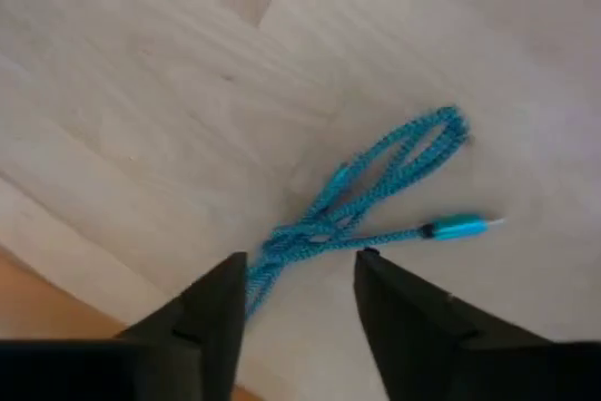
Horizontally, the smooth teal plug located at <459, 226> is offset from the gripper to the right.
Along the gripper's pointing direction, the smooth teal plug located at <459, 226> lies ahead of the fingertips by 0.03 metres.
